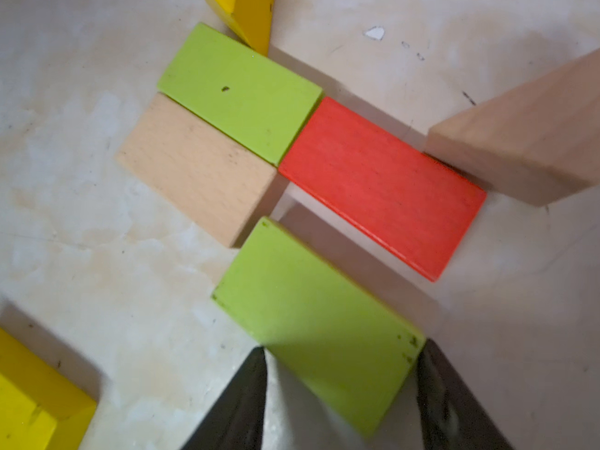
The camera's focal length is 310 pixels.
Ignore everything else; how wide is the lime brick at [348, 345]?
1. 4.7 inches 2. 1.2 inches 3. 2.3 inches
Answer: 2
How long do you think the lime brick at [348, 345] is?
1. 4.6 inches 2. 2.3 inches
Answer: 2
